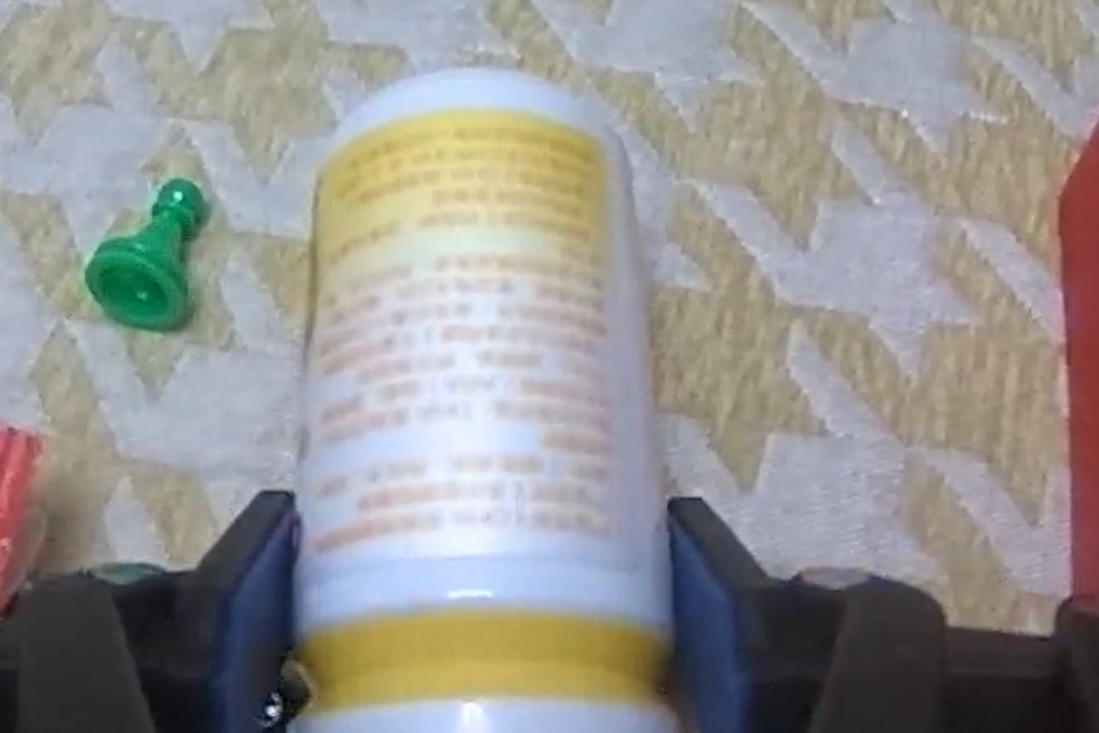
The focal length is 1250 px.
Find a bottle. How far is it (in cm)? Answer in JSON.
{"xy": [480, 613], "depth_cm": 11.2}
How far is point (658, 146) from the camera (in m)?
0.213
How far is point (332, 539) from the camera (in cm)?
12.2
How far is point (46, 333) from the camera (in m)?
0.197
